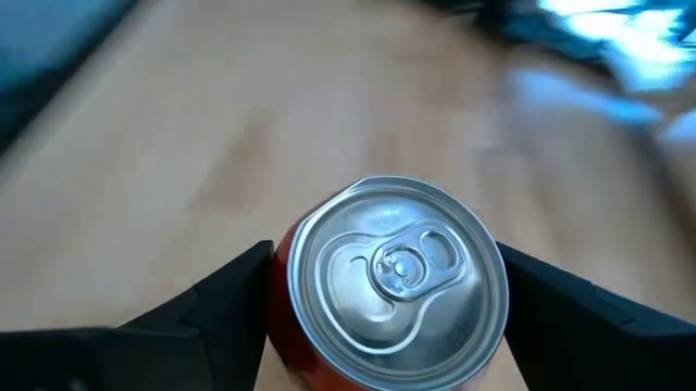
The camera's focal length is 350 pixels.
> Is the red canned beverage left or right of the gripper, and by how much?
0.3 cm to the left.
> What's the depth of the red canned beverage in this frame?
Depth: 7.5 cm.
